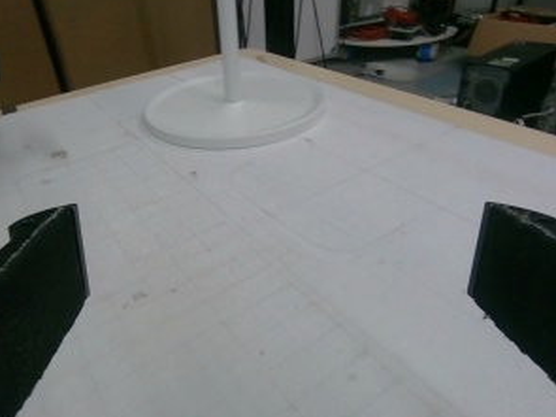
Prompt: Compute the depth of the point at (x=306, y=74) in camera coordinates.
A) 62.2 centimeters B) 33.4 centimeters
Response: A)

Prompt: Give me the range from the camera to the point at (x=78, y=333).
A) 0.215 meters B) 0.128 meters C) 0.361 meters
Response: A)

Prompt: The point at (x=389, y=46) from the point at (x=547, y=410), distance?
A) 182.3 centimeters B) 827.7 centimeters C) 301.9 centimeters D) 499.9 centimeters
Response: C)

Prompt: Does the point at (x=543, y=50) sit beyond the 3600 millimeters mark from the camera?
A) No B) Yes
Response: A)

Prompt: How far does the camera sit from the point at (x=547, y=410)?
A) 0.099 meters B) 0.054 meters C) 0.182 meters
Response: C)

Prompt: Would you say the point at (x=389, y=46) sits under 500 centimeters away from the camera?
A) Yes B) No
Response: A)

